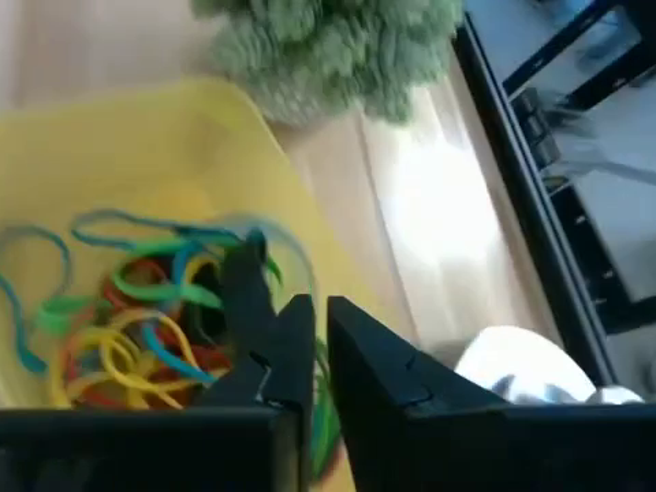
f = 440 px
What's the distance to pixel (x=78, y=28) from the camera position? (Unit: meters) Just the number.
0.244
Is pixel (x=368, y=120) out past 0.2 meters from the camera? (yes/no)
yes
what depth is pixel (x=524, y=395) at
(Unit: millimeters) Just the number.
235
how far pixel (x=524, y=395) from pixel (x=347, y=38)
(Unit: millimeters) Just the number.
193
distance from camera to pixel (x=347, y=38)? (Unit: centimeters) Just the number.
19.3
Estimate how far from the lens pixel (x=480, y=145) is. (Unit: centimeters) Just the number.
39.2
